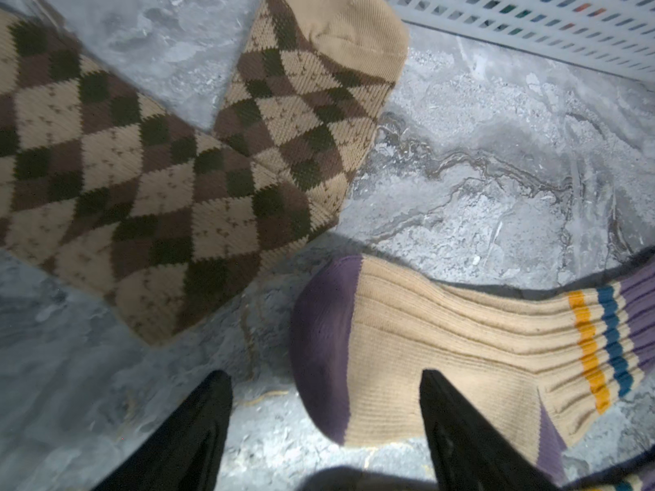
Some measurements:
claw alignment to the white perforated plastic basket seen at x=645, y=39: right by 185 millimetres, then up by 110 millimetres
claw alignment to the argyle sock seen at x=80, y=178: left by 99 millimetres, then up by 57 millimetres
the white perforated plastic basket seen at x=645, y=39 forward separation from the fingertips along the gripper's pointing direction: 127 millimetres
